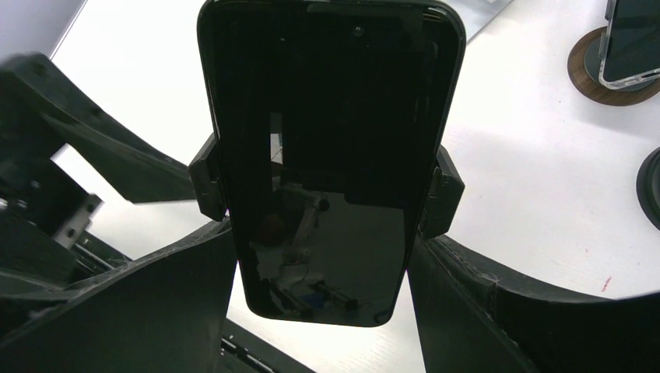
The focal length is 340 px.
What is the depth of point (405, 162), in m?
0.107
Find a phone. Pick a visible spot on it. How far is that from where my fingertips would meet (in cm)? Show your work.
Where the fingertips would meet: pixel (321, 226), depth ≈ 14.9 cm
Phone: pixel (331, 73), depth ≈ 9.3 cm
Ahead = object depth - fingertip depth = 9.3 - 14.9 = -5.6 cm
Right of the fingertips ≈ 0.4 cm
Down from the fingertips ≈ -4.9 cm
Straight-line distance = sqrt(ahead^2 + right^2 + down^2) = sqrt((-5.6)^2 + 0.4^2 + (-4.9)^2) = 7.5 cm
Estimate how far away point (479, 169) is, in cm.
37.1
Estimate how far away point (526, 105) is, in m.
0.375
